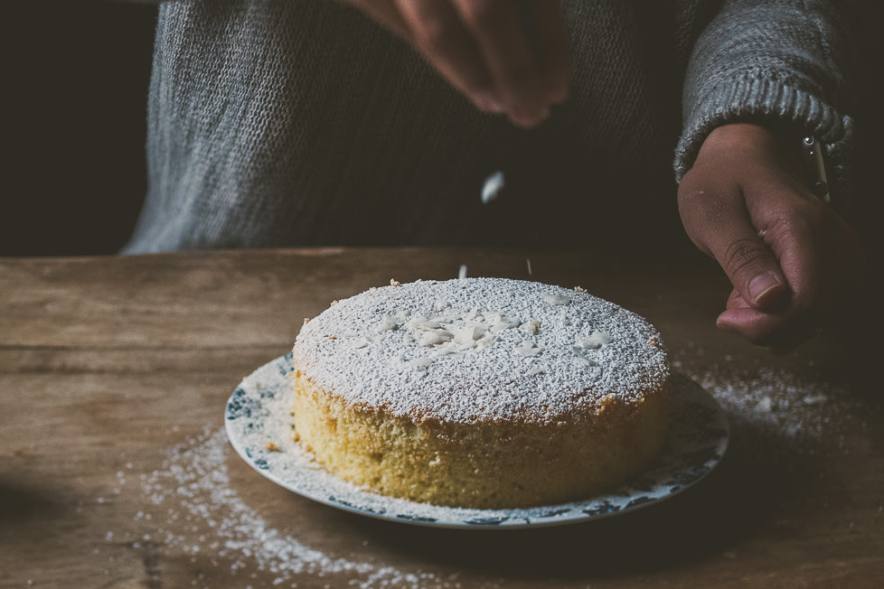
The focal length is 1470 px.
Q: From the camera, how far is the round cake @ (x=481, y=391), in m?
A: About 0.695 meters.
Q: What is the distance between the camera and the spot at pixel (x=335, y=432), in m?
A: About 0.702 meters.
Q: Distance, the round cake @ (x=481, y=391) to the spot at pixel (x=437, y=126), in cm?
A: About 36.6 centimeters.
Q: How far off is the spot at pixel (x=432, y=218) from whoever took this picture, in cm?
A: About 109.8 centimeters.
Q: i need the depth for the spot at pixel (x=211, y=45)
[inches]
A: About 39.8 inches.
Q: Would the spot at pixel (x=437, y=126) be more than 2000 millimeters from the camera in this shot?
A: No.
